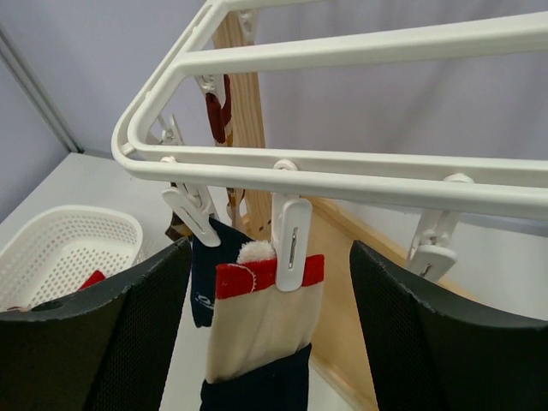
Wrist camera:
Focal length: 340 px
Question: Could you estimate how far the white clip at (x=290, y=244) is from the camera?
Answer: 6.0 inches

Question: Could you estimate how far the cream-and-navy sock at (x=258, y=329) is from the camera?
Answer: 6.3 inches

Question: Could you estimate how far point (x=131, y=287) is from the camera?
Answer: 3.5 inches

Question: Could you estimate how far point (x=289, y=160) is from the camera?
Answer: 5.6 inches

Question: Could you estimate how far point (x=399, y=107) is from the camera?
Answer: 21.0 inches

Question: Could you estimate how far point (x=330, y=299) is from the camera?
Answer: 21.9 inches

